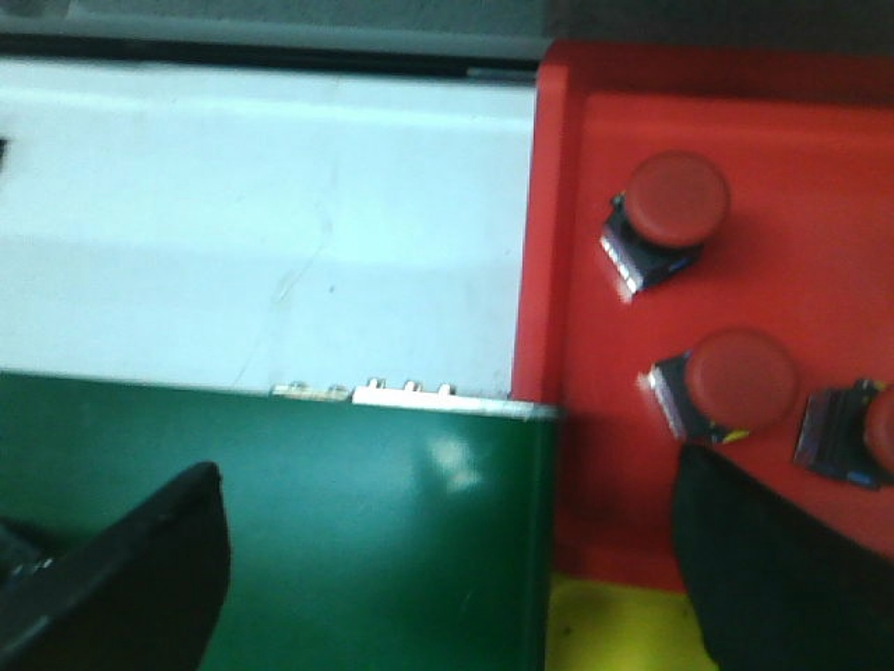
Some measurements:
Distance from the claw tips to the red button at pixel (678, 192) is estimated at 18.2 cm.
The red tray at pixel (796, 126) is positioned to the gripper's right.
According to the wrist camera, the red tray sits relative to the claw's center line at 4.0 cm up.
